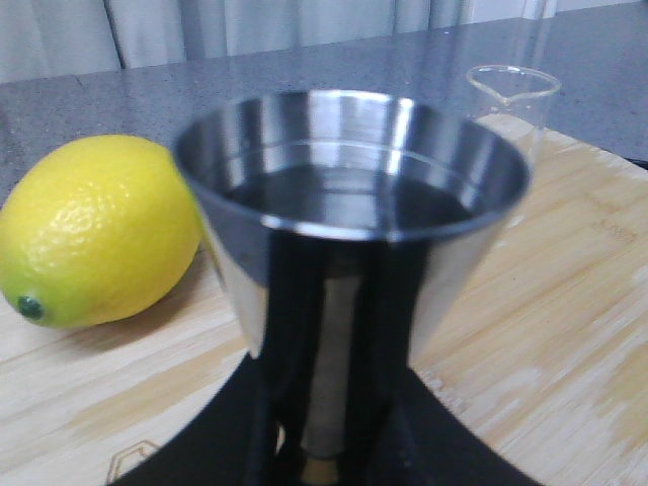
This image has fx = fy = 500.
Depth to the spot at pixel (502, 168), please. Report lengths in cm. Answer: 7.8cm
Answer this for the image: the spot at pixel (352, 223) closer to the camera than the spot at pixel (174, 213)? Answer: yep
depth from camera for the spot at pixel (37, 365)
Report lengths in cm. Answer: 17.6cm
